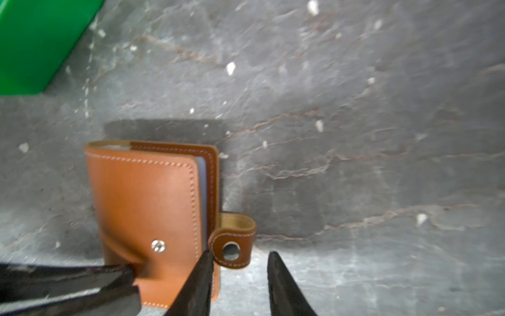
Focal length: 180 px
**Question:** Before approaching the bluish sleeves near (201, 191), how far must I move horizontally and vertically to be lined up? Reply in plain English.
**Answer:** The end effector points straight at the bluish sleeves near (201, 191) after shifting 20 mm left and 30 mm up.

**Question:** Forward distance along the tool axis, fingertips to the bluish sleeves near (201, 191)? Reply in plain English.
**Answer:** The axial distance from the jaws to the bluish sleeves near (201, 191) is 15 mm.

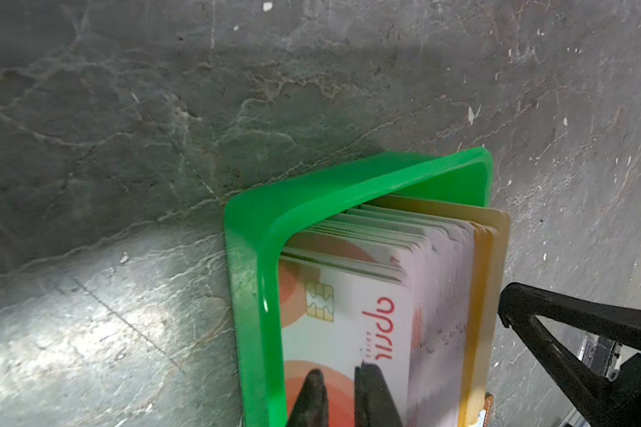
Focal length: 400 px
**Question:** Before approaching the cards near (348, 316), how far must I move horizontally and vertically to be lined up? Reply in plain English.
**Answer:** The end effector points straight at the cards near (348, 316) after shifting 2 mm right and 4 mm up.

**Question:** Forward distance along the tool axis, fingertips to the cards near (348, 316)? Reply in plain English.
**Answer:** The axial distance from the jaws to the cards near (348, 316) is 19 mm.

